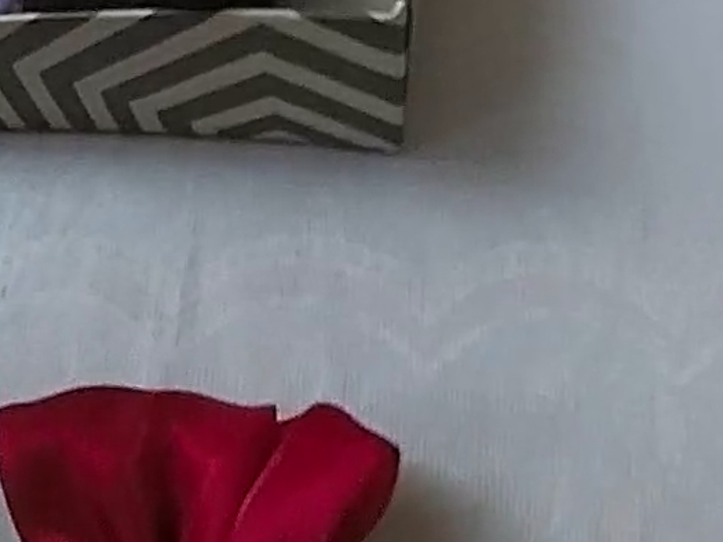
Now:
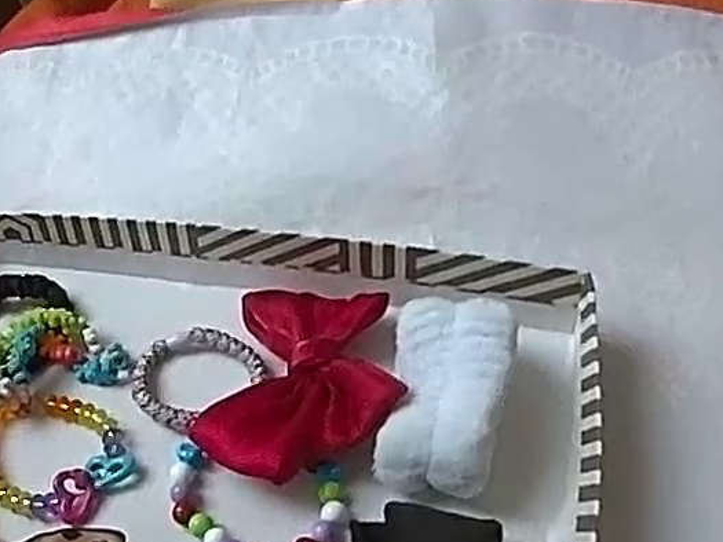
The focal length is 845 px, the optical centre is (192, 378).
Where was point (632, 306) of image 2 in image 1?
out of view
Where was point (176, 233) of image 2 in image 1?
out of view
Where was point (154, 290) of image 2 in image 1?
out of view
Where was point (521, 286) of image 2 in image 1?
out of view
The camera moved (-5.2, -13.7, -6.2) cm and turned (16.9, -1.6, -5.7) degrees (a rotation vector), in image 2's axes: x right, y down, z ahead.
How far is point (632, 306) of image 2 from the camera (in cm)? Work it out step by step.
Match in image 1: out of view, so can't triangulate
Estimated depth ≈ 35.1 cm
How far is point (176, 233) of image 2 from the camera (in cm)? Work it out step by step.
Match in image 1: out of view, so can't triangulate
Estimated depth ≈ 38.9 cm
